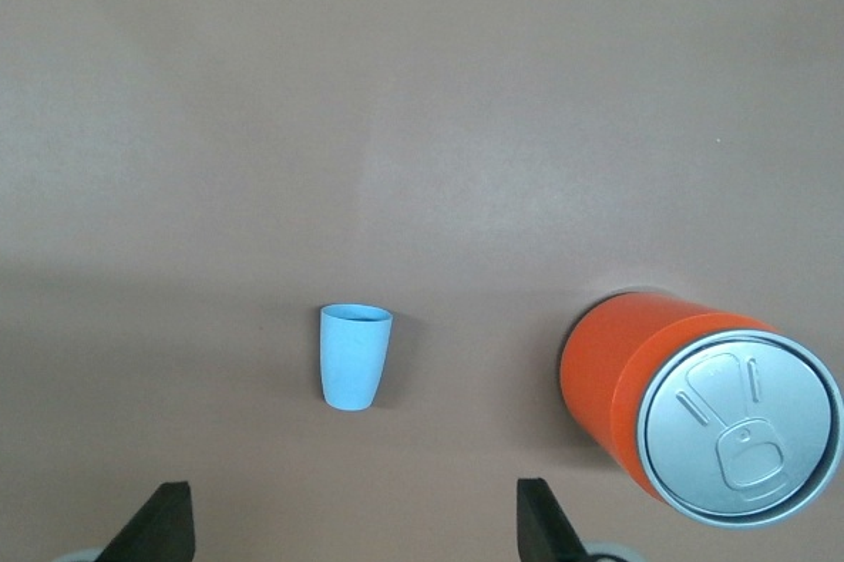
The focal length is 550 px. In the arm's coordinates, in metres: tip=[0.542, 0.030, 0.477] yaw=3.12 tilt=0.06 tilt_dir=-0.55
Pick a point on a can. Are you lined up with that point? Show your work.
Can: pixel (719, 413)
Where the gripper would land: (402, 305)
Error right in the picture ≈ 0.259 m
Error up in the picture ≈ -0.066 m
Picture right, in the arm's axes = (cos(yaw), sin(yaw)) = (cos(3.12), sin(3.12)) = (-1.000, 0.022)
Picture up, in the arm's axes = (-sin(yaw), cos(yaw)) = (-0.022, -1.000)
Move = error right × picture right + error up × picture up = 0.259 × (-1.000, 0.022) + (-0.066) × (-0.022, -1.000) = (-0.258, 0.072) m
New position = tip + move = (0.542, 0.030) + (-0.258, 0.072) = (0.284, 0.102) m
Distance to move = √((-0.258)² + 0.072²) = 0.268 m
Lined up (within 0.02 m)? 0.268 ≥ 0.02, so no
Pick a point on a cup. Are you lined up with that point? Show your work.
Cup: pixel (355, 332)
Where the gripper would land: (402, 305)
Error right in the picture ≈ -0.048 m
Error up in the picture ≈ -0.021 m
Picture right, in the arm's axes = (cos(yaw), sin(yaw)) = (cos(3.12), sin(3.12)) = (-1.000, 0.022)
Picture up, in the arm's axes = (-sin(yaw), cos(yaw)) = (-0.022, -1.000)
Move = error right × picture right + error up × picture up = -0.048 × (-1.000, 0.022) + (-0.021) × (-0.022, -1.000) = (0.048, 0.020) m
New position = tip + move = (0.542, 0.030) + (0.048, 0.020) = (0.590, 0.050) m
Distance to move = √(0.048² + 0.020²) = 0.052 m
Lined up (within 0.02 m)? 0.052 ≥ 0.02, so no
